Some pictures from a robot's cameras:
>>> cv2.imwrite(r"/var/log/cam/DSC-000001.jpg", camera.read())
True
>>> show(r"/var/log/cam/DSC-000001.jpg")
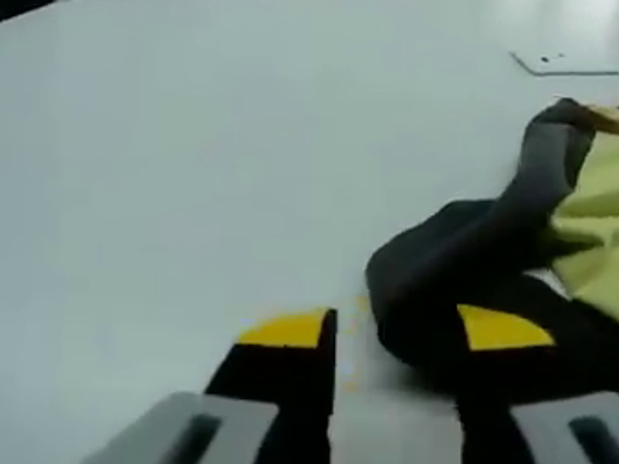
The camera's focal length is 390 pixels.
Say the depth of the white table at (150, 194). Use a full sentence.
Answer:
The camera sees the white table at (150, 194) at a depth of 24.3 centimeters.
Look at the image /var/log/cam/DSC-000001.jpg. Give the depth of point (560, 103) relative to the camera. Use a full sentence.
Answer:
The camera's distance to point (560, 103) comes out to 25.3 centimeters.
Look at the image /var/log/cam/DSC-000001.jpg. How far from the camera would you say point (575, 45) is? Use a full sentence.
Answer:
The estimated depth of point (575, 45) from the camera is 35.6 centimeters.
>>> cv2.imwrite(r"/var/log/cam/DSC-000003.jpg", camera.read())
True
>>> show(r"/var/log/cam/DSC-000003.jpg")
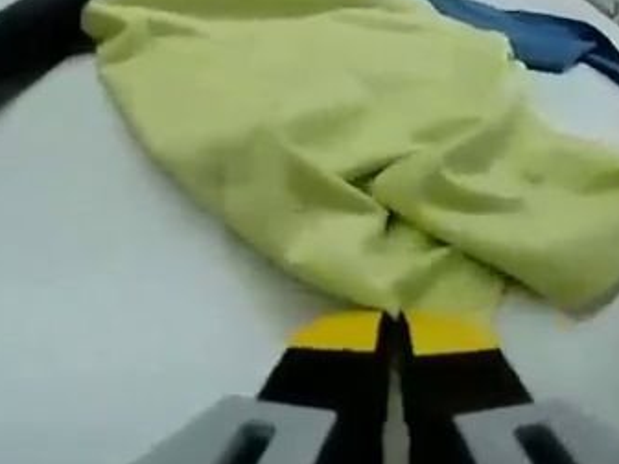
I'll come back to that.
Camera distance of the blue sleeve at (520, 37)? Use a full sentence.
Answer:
The camera's distance to the blue sleeve at (520, 37) comes out to 30.4 centimeters.
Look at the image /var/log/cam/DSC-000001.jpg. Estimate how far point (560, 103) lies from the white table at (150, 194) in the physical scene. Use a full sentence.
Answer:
Taking depth into account, the white table at (150, 194) and point (560, 103) are 31.8 centimeters apart.
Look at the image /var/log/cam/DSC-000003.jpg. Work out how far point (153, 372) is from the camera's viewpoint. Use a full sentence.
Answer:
The estimated depth of point (153, 372) from the camera is 11.6 centimeters.
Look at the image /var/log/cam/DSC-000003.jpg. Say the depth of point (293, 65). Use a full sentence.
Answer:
From where the picture was taken, point (293, 65) is about 19.4 centimeters away.
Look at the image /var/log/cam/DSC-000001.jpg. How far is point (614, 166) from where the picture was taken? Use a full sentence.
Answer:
Point (614, 166) appears at a camera distance of 19.9 centimeters.
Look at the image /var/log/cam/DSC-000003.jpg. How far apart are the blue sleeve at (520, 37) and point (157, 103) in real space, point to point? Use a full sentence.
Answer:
The blue sleeve at (520, 37) and point (157, 103) are 33.6 centimeters apart.
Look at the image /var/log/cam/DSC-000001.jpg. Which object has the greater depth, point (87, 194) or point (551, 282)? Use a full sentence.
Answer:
Of point (87, 194) and point (551, 282), the one farther from the camera is point (87, 194).
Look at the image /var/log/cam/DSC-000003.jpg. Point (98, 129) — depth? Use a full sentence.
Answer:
Point (98, 129) sits 16.6 centimeters from the camera.
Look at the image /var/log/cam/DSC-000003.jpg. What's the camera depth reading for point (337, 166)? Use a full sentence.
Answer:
Looking through the camera, point (337, 166) is about 14.0 centimeters away.
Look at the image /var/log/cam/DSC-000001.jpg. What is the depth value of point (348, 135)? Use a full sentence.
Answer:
Seen from the camera, point (348, 135) lies at a depth of 26.6 centimeters.
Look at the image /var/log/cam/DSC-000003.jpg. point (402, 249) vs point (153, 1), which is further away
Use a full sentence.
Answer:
Ranking point (402, 249) and point (153, 1) by depth, the farther comes out as point (153, 1).
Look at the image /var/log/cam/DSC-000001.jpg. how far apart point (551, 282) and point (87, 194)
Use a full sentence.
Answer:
The segment joining point (551, 282) and point (87, 194) has a length of 29.6 centimeters.
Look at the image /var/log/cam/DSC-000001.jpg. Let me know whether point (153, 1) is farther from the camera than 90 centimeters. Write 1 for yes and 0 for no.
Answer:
0
